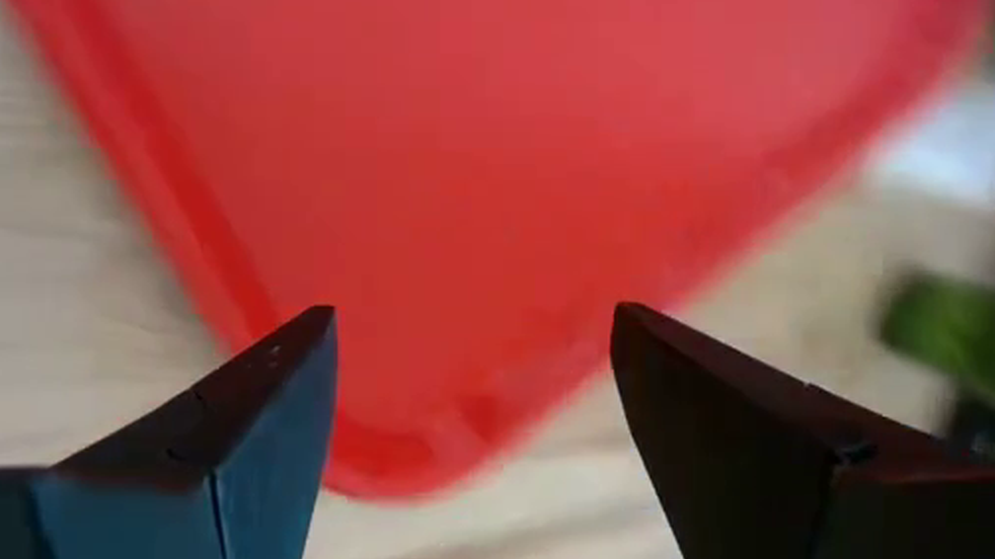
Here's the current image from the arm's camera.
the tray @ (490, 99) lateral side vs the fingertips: right
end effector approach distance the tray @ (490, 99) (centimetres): 14
